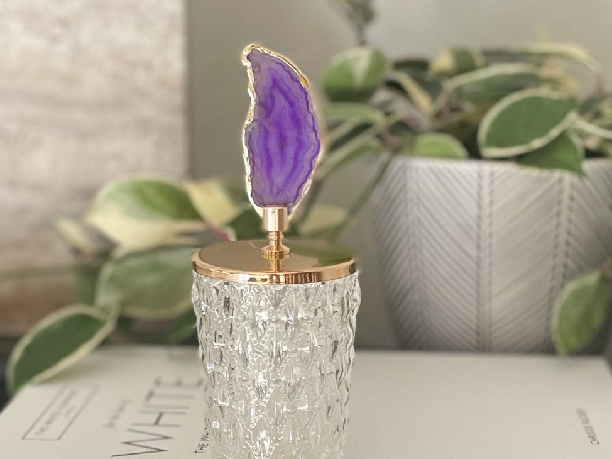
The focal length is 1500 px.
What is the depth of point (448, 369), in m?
0.780
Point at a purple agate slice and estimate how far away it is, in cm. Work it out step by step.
Position in the image: (279, 130)
Edge pixels: (270, 50), (285, 206)
Size in pixels = sqrt((285 - 270)^2 + (206 - 50)^2) = 157 px
Actual size ≈ 6.3 cm
Distance = focal length * actual size / size in pixels = 1500 * 6.3 / 157 = 60.2 cm
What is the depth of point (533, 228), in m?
0.785
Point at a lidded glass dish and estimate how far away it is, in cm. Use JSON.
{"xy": [276, 307], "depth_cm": 61.3}
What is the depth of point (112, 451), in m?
0.661
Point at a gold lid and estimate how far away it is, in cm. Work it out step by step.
Position in the image: (270, 266)
Edge pixels: (194, 261), (354, 263)
Size in pixels = sqrt((354 - 194)^2 + (263 - 261)^2) = 160 px
Actual size ≈ 6.6 cm
Distance = focal length * actual size / size in pixels = 1500 * 6.6 / 160 = 61.9 cm
